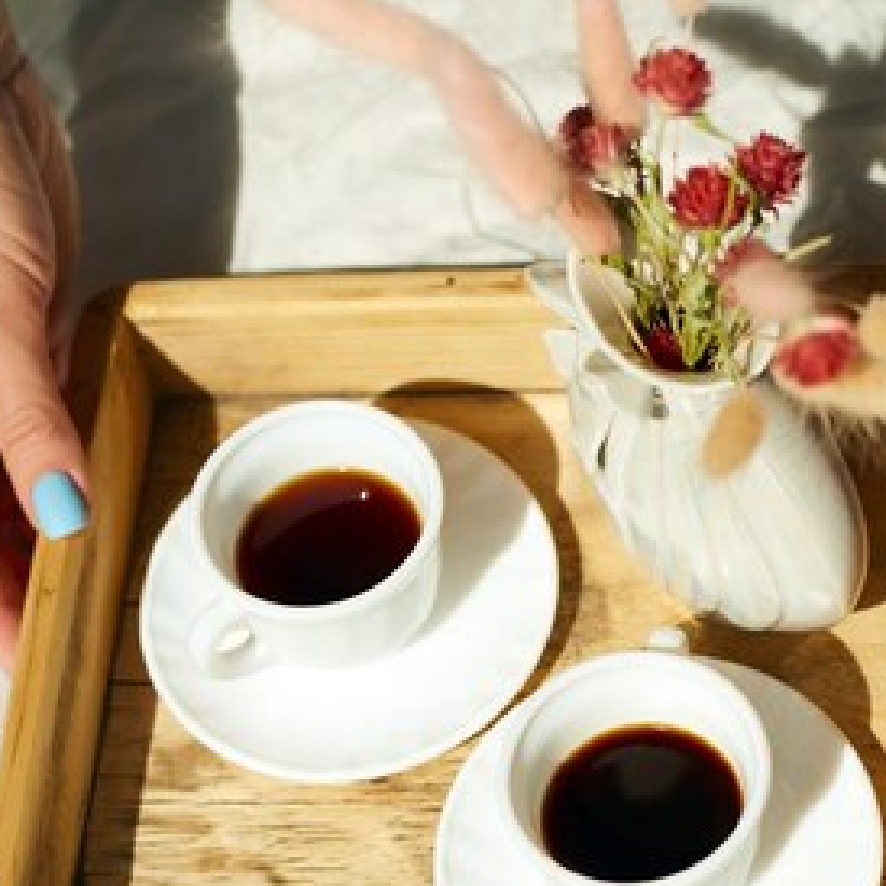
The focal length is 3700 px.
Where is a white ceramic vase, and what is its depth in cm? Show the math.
Location: (690, 509)
Edges: (531, 273), (839, 619)
Span in pixels = sqrt((839 - 531)^2 + (619 - 273)^2) = 463 px
True span ≈ 13.9 cm
Depth = focal length * true span / span in pixels = 3700 * 13.9 / 463 = 111.1 cm
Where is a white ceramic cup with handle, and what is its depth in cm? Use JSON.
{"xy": [641, 722], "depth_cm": 111.5}
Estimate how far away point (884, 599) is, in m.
1.18
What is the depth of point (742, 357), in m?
1.06
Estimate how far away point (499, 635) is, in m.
1.18
